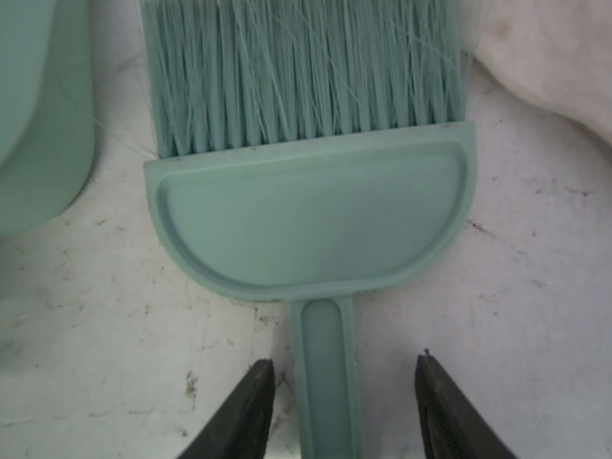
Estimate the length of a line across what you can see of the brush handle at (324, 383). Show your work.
Physical span ≈ 2.2 cm
Opposite edges: (295, 386), (359, 381)
Apparent span = √((359 - 295)² + (386 - 381)²) = 64 px
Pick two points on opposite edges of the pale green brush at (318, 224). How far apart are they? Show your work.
Physical span ≈ 11.0 cm
Opposite edges: (156, 228), (463, 221)
Apparent span = √((463 - 156)² + (228 - 221)²) = 307 px
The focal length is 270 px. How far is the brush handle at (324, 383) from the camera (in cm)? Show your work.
Distance from the camera = focal length × physical span / apparent span = 270 × 2.2 / 64 = 9.3 cm
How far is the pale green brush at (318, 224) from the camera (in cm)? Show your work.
Distance from the camera = focal length × physical span / apparent span = 270 × 11.0 / 307 = 9.7 cm
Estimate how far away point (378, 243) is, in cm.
9.7
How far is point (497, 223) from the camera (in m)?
0.101
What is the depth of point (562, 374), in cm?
9.5
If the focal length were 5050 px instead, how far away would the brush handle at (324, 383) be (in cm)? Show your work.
Distance from the camera = focal length × physical span / apparent span = 5050 × 2.2 / 64 = 173.6 cm
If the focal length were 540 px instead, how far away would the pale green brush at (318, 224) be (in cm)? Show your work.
Distance from the camera = focal length × physical span / apparent span = 540 × 11.0 / 307 = 19.3 cm
